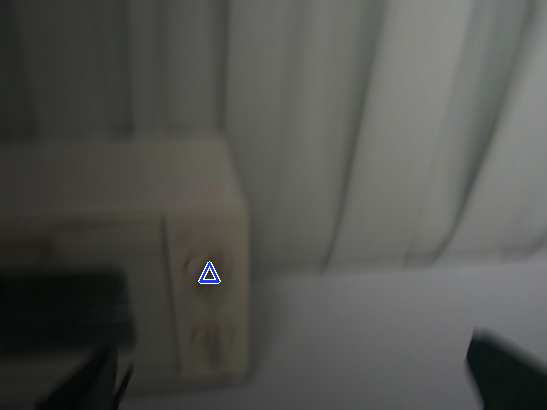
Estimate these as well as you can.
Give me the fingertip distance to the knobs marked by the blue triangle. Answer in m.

~0.234 m.

